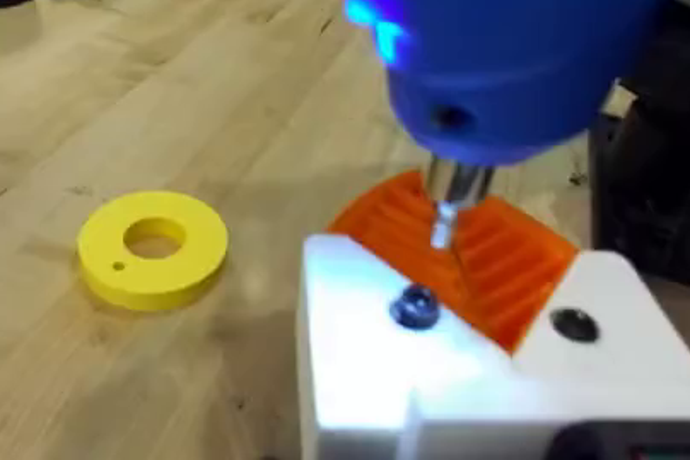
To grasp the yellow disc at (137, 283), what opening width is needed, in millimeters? The yellow disc at (137, 283): about 84 mm.
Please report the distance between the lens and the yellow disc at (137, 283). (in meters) Around 0.346 m.
